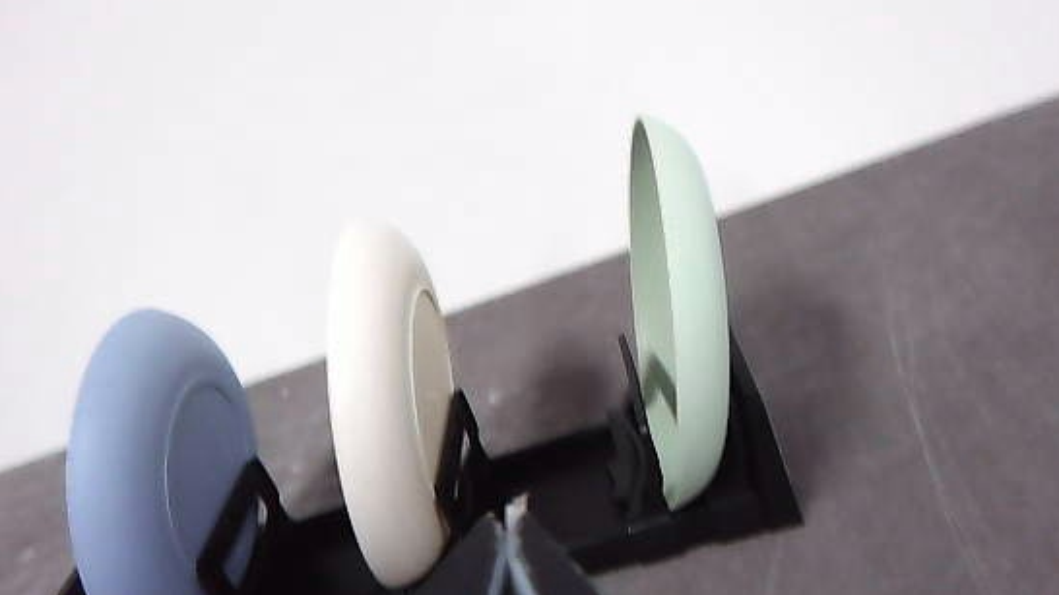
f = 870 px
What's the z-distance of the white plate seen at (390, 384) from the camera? Around 40.0 cm.
